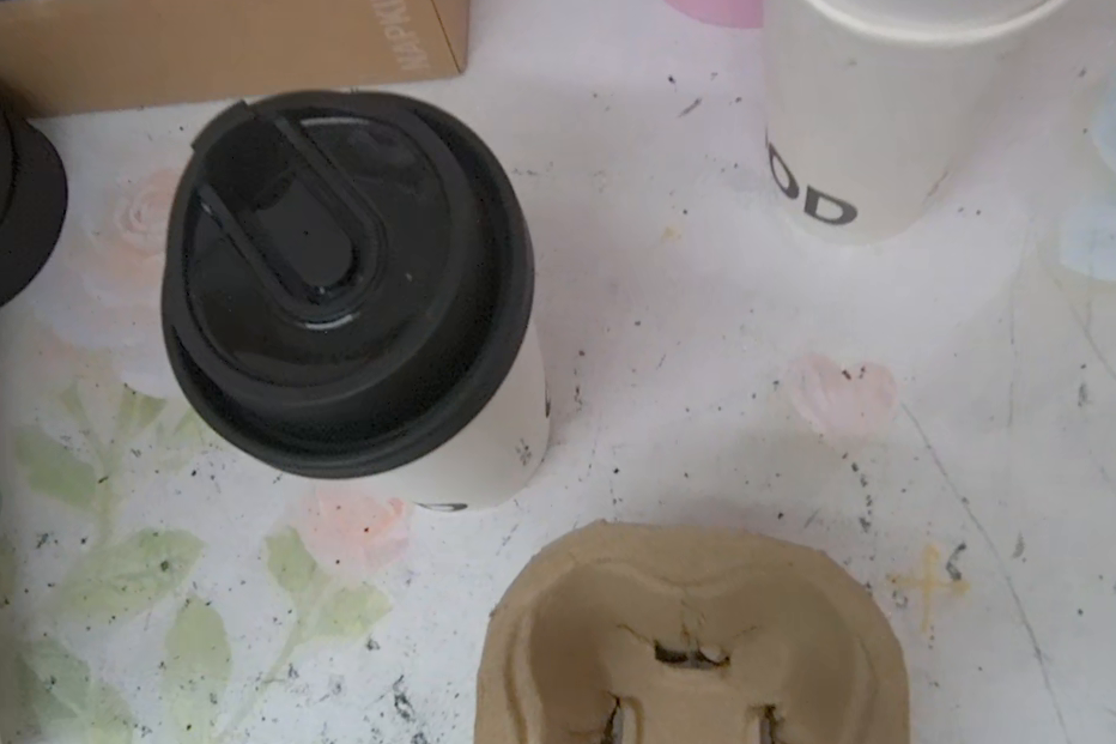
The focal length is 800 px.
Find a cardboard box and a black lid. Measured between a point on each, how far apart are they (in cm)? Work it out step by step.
Cardboard box: at (352, 17), depth: about 29.9 cm
Black lid: at (352, 242), depth: about 17.5 cm
Offset in the image plane: about 11.9 cm
Depth offset = 29.9 - 17.5 = 12.4 cm
Total distance = sqrt(offset in the image plane^2 + depth offset^2) = sqrt(11.9^2 + 12.4^2) = 17.2 cm
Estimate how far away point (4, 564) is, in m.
0.303
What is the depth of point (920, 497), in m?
0.272
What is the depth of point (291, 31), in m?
0.305
